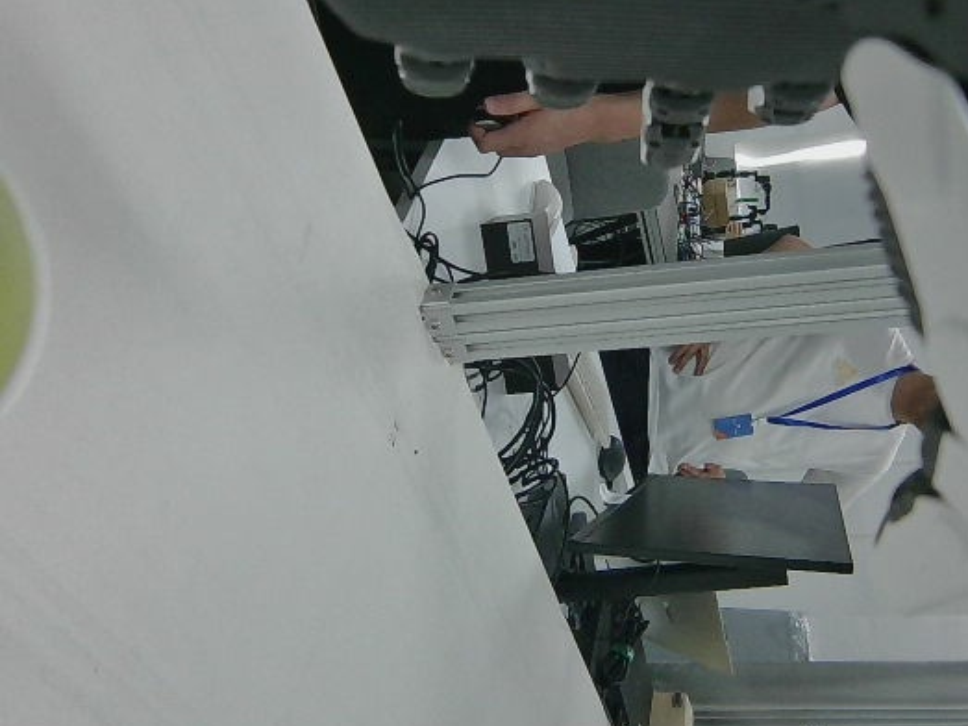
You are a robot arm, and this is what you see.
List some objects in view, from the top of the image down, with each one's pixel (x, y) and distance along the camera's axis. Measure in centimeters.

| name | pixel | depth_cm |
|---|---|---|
| black power adapter box | [515, 245] | 108.6 |
| black monitor | [722, 523] | 116.0 |

